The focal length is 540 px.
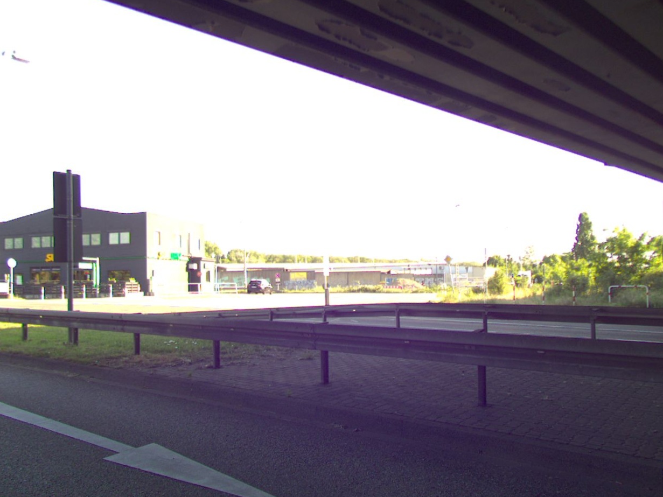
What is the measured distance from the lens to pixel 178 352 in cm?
936

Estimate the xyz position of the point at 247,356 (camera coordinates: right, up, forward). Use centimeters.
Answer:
(-142, -176, 895)

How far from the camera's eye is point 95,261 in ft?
146

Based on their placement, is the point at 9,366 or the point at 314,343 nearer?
the point at 314,343

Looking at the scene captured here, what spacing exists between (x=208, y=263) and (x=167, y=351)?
47.5 meters

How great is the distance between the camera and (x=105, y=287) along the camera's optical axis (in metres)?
46.2

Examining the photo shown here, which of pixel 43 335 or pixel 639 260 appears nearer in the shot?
pixel 43 335

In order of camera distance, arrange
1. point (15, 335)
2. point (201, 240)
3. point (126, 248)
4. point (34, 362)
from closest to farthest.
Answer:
point (34, 362) → point (15, 335) → point (126, 248) → point (201, 240)

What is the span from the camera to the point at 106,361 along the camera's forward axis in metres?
8.52

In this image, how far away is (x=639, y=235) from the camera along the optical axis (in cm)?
4949

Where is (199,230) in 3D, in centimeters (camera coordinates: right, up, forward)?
(-1400, 179, 5613)

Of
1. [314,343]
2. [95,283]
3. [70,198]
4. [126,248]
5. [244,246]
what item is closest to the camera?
[314,343]

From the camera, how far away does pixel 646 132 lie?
14.0m

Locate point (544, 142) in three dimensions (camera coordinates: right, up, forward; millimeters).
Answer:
(5724, 2748, 14750)

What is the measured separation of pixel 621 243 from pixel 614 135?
131 feet

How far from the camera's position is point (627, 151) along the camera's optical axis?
15812 millimetres

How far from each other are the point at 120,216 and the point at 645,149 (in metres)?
42.9

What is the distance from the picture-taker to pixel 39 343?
11357mm

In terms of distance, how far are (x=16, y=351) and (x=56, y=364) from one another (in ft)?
5.90

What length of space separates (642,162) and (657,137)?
4.86 meters

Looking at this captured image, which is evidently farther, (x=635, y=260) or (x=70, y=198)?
(x=635, y=260)

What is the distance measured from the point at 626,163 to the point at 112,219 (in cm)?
4260

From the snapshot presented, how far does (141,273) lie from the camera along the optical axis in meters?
47.3
